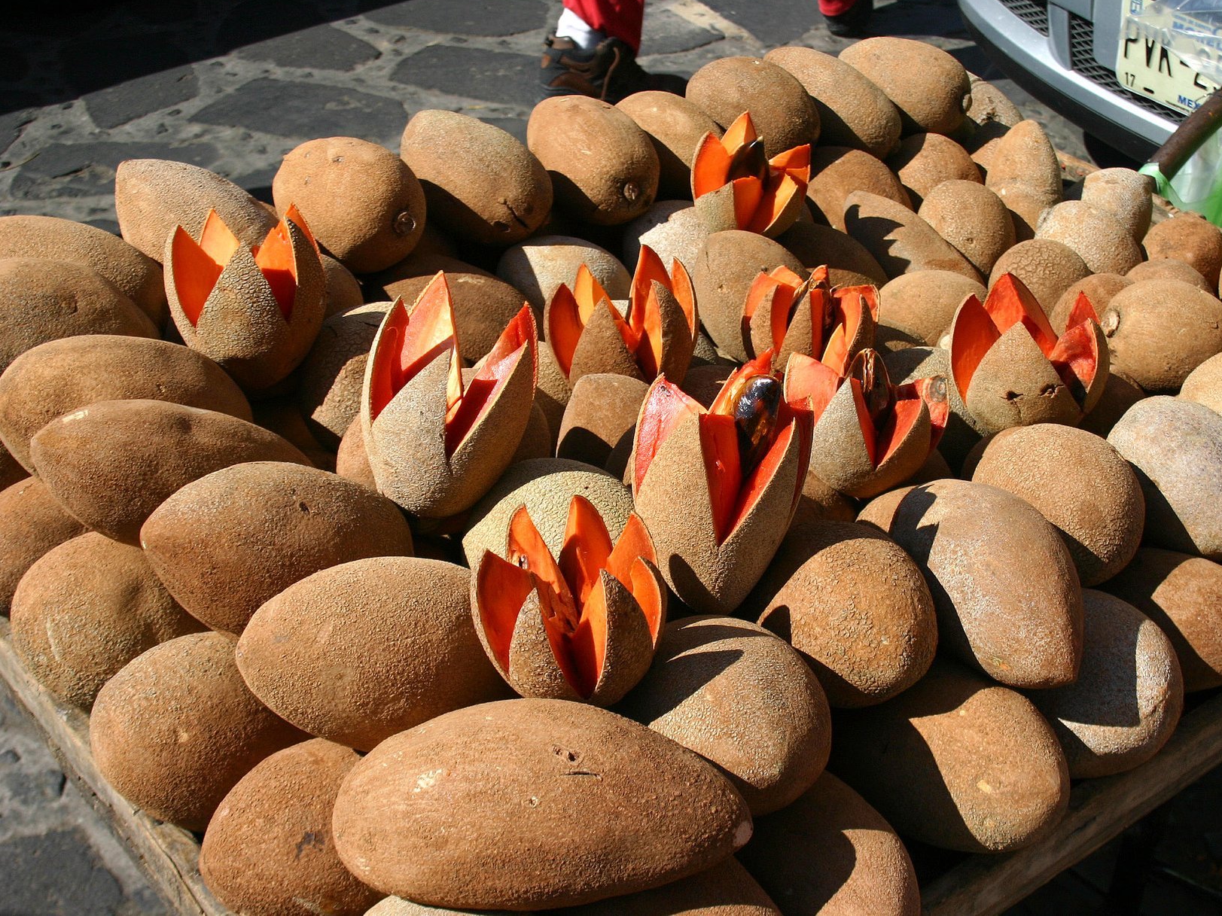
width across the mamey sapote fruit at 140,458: 0.10 m
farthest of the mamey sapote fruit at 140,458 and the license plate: the license plate
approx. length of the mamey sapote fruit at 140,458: 0.17 m
